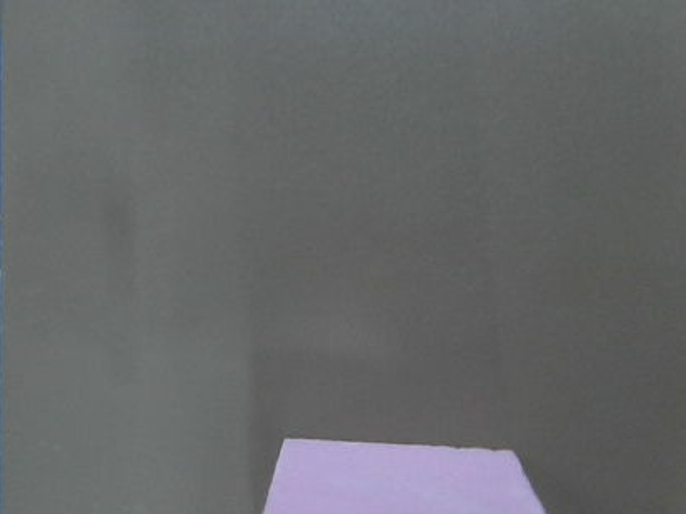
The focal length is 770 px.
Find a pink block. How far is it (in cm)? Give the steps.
Pixel: (340, 494)
Opposite edges: (270, 492), (533, 492)
Size in pixels = 533 - 270 = 263 px
Real size ≈ 6.2 cm
Depth = focal length * real size / size in pixels = 770 * 6.2 / 263 = 18.2 cm
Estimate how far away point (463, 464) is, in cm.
19.5
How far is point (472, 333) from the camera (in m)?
0.20
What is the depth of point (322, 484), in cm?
17.9
